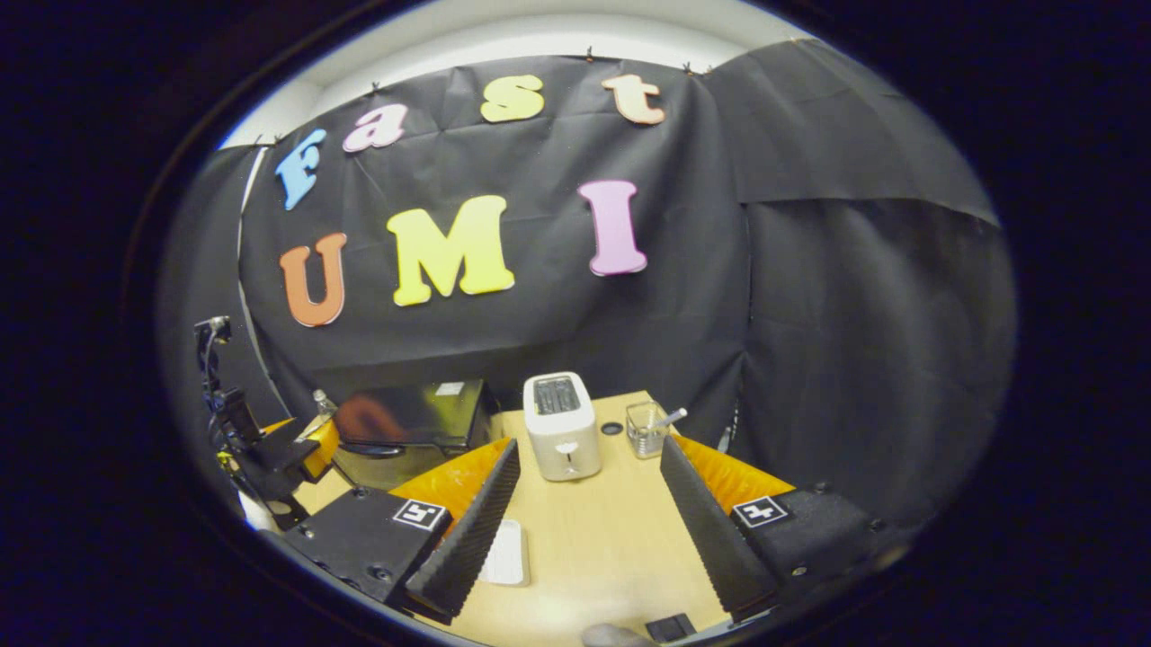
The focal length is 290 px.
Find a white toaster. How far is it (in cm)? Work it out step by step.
Location: (557, 403)
Opposite edges: (528, 431), (596, 421)
Apparent span = sqrt((596 - 528)**2 + (431 - 421)**2) = 69 px
Physical span ~ 11.5 cm
Distance from the camera = focal length * physical span / apparent span = 290 * 11.5 / 69 = 48.3 cm
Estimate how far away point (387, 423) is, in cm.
40.9
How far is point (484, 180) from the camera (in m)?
0.670
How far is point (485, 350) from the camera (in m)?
0.781
